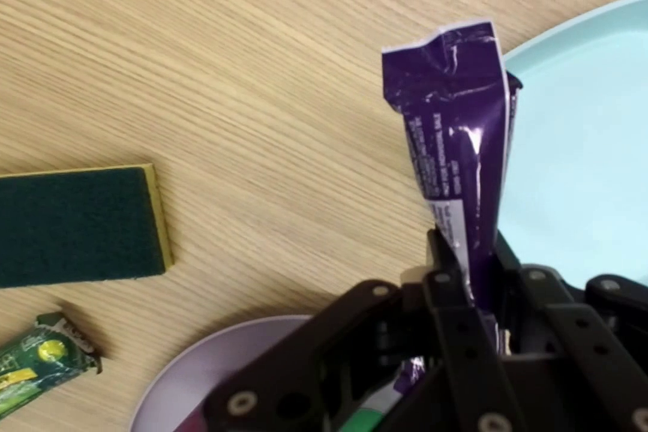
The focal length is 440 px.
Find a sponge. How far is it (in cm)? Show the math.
Location: (81, 224)
Opposite edges: (77, 169), (85, 280)
Size in pixels = sqrt((85 - 77)^2 + (280 - 169)^2) = 111 px
Physical size: about 7.0 cm
Distance from the camera = focal length * physical size / size in pixels = 440 * 7.0 / 111 = 27.7 cm
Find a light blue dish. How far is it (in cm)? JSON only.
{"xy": [633, 200], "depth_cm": 28.1}
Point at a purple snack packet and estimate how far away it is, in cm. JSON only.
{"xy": [449, 86], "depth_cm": 13.1}
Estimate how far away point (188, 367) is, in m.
0.305
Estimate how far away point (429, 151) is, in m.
0.137
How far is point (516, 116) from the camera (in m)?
0.269
